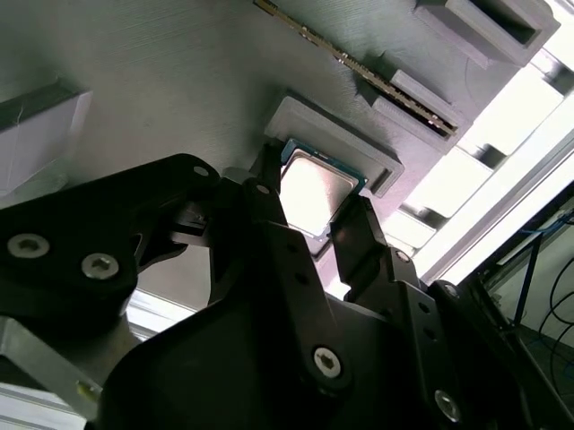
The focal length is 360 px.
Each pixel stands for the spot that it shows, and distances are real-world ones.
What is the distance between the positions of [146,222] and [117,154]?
7.9 cm

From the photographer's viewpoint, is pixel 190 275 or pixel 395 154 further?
pixel 190 275

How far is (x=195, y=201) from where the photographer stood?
108mm

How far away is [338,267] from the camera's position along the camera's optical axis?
14.6 cm

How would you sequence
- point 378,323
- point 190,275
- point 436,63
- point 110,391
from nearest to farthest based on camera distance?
point 110,391 → point 378,323 → point 436,63 → point 190,275

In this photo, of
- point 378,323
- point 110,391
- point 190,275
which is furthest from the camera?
point 190,275

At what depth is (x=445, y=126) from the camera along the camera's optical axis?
123 mm

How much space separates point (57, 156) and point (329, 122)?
115mm

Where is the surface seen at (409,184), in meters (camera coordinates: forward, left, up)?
(0.164, -0.057, 0.013)

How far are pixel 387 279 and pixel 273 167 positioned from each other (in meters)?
0.058

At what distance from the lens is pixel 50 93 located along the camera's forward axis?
13.2 centimetres

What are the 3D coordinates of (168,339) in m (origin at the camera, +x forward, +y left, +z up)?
(0.064, 0.021, -0.023)

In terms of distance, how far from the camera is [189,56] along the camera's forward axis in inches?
5.33

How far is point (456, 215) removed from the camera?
0.182 metres

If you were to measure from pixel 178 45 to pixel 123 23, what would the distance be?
0.067ft

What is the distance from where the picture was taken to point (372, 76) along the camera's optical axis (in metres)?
0.115

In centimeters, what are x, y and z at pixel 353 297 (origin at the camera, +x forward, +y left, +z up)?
(12.5, -2.4, -3.0)

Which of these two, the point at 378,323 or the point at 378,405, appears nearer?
the point at 378,405

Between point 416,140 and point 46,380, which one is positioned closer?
point 46,380

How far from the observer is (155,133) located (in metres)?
0.152

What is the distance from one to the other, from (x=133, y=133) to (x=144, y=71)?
1.07 inches

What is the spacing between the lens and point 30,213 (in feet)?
0.233

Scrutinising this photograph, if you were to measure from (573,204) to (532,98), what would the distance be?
951 mm
